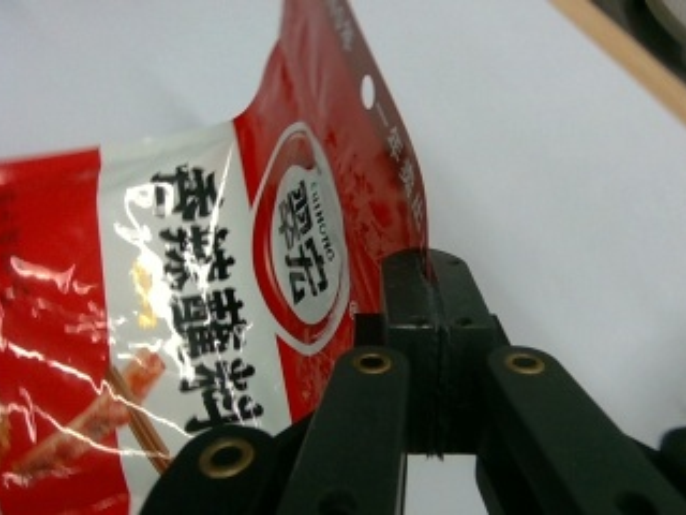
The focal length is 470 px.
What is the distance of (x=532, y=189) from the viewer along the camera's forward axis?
27.9cm

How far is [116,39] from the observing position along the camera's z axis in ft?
0.866

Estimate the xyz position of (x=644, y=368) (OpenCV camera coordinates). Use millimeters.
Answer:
(163, 60, 238)

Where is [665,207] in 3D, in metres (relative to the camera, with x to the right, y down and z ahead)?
(0.218, -0.034, 0.297)

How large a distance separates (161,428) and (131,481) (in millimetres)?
19

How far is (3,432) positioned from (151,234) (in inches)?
3.39

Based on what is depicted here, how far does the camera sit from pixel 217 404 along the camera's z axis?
0.610 ft

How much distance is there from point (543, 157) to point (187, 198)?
219 mm

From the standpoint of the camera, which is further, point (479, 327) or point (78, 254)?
point (78, 254)

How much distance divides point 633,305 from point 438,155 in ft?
0.468

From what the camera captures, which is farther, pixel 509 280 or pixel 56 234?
pixel 509 280

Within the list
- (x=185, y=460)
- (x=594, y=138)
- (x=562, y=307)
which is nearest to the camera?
(x=185, y=460)

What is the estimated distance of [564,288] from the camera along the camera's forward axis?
25.1 centimetres

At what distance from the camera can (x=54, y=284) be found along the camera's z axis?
19.1 centimetres

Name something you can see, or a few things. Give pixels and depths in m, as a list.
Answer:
- packet (191,280): 0.200 m

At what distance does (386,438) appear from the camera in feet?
0.183

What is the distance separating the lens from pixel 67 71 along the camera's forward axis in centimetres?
24.8

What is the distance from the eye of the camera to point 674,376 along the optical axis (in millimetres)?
240
